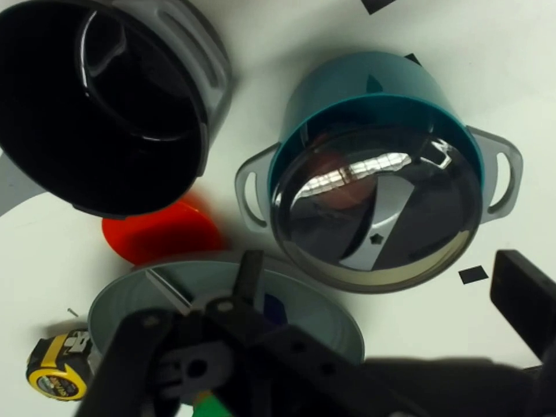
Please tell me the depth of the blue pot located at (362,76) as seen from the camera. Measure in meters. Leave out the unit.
0.218
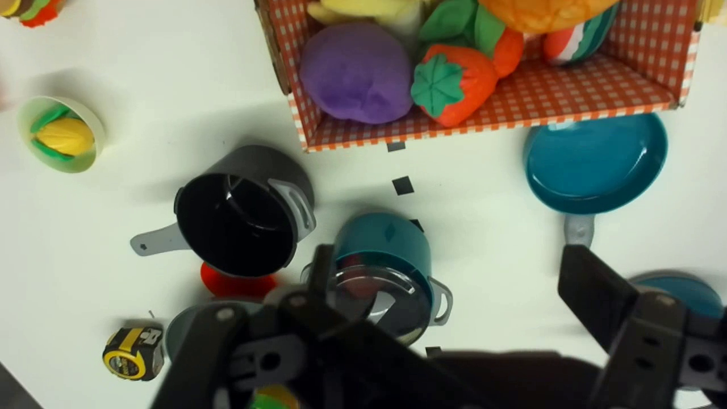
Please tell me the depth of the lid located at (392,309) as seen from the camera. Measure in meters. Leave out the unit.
0.396
